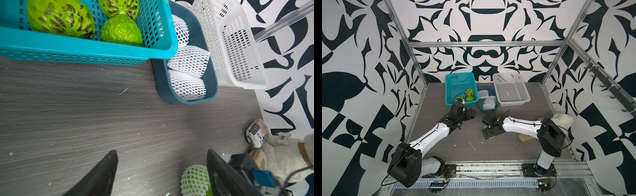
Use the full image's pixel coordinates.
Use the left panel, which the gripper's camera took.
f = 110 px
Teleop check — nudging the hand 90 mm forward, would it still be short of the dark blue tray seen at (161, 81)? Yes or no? yes
